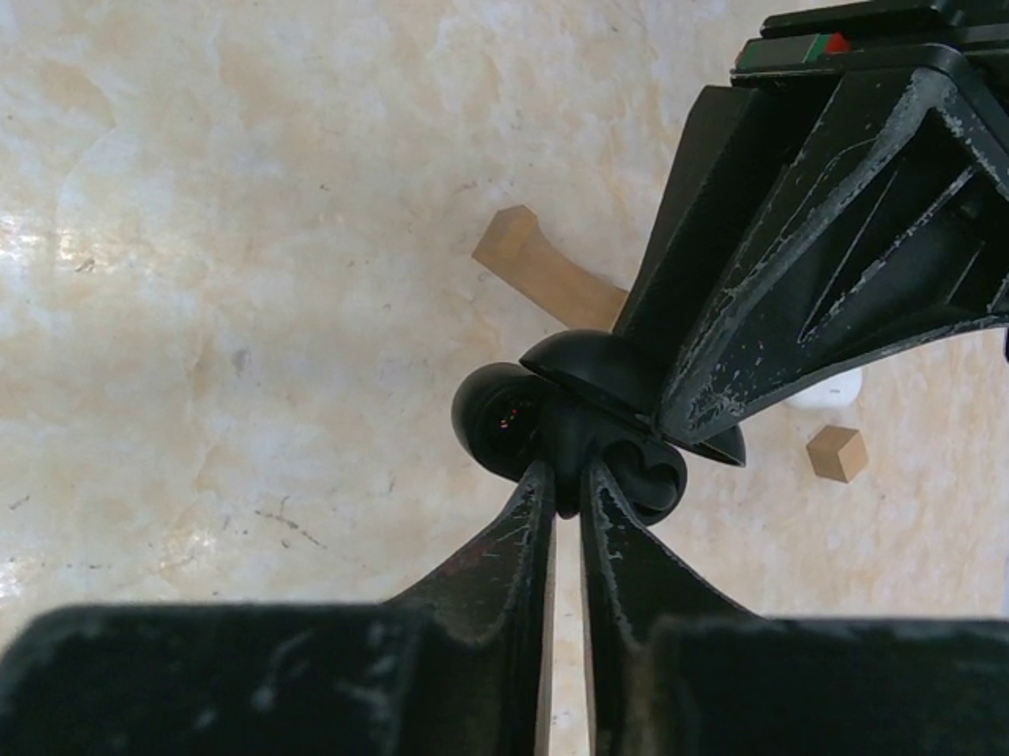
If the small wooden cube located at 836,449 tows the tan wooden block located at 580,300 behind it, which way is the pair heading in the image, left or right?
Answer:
Right.
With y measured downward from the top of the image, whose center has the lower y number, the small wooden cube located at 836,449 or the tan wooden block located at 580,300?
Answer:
The tan wooden block.
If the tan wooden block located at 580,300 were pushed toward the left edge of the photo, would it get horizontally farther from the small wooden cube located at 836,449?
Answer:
Yes.
